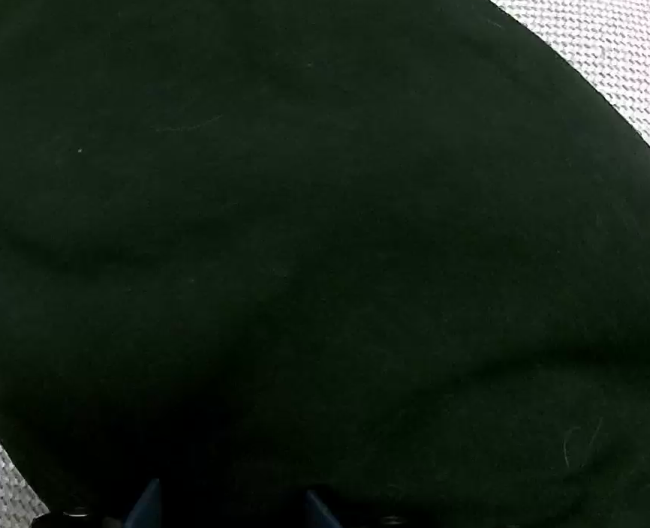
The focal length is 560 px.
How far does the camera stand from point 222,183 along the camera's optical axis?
14.7 cm

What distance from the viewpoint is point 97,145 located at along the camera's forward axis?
0.148m

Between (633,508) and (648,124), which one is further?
(648,124)

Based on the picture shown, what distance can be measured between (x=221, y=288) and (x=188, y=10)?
9.4 centimetres

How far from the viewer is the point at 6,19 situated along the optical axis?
0.534ft

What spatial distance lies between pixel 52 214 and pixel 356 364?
3.59 inches

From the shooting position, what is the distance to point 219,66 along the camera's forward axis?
0.525 ft

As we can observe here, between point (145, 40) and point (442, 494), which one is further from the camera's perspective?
point (145, 40)

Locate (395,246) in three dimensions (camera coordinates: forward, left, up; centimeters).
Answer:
(14.6, -1.8, 0.5)

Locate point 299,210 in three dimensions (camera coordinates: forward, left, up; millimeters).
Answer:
(147, 7, 14)

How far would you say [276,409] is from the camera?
13.7cm

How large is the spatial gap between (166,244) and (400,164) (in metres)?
0.065

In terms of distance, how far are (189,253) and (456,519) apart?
97mm

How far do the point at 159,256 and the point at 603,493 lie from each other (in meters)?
0.137

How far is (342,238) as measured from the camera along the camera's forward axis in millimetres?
146

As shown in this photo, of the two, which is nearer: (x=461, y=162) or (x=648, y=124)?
(x=461, y=162)

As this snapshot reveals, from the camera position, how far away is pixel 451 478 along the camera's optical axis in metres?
0.134

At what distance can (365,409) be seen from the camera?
0.453 ft

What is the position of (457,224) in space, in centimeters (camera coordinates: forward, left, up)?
(14.7, -3.5, 1.1)

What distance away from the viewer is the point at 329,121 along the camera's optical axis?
15.4 centimetres

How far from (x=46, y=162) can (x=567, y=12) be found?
204 millimetres
